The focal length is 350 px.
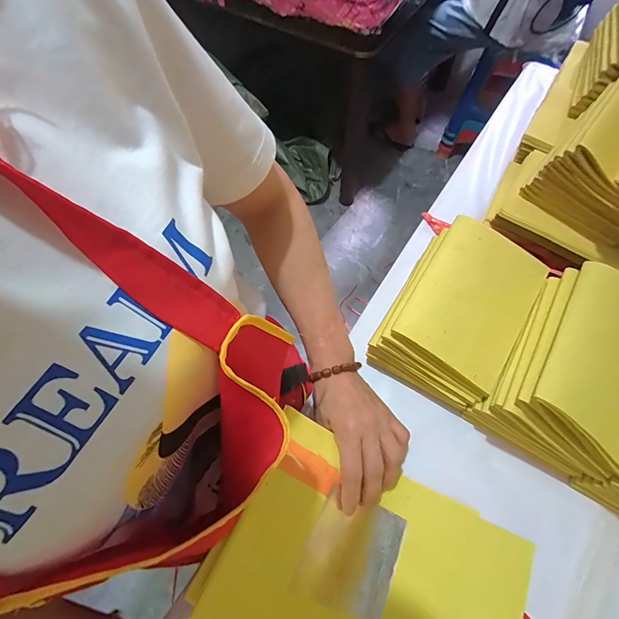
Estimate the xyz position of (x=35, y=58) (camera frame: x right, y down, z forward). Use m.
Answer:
(-0.108, -0.099, 0.137)

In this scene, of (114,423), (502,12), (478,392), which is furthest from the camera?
(502,12)

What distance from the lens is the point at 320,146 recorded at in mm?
1607

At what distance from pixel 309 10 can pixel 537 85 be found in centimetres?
74.4

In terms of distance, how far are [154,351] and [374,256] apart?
1.46 meters

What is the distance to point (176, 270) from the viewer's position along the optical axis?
0.16 metres

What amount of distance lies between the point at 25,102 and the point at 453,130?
6.142ft

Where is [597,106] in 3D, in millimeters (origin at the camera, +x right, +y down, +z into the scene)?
(369, -260, 445)

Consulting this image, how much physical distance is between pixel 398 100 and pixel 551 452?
1.63 meters

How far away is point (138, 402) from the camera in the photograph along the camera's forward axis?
15.3 centimetres

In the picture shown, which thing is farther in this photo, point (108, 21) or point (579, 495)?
point (579, 495)

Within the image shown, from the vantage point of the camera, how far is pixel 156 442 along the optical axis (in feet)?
0.55

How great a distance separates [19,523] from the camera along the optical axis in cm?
12.8

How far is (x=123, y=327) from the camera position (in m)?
0.15

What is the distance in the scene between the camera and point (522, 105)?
586mm

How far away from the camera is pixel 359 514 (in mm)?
318

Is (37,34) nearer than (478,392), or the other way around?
(37,34)

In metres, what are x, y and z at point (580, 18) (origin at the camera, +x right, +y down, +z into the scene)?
(0.958, -1.028, 1.228)

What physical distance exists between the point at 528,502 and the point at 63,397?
436mm

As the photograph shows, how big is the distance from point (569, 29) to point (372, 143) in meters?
0.78

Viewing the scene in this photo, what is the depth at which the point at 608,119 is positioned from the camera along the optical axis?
1.407ft

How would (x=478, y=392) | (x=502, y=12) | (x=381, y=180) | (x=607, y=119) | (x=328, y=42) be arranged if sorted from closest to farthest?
(x=478, y=392) → (x=607, y=119) → (x=328, y=42) → (x=502, y=12) → (x=381, y=180)

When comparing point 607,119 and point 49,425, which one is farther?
point 607,119
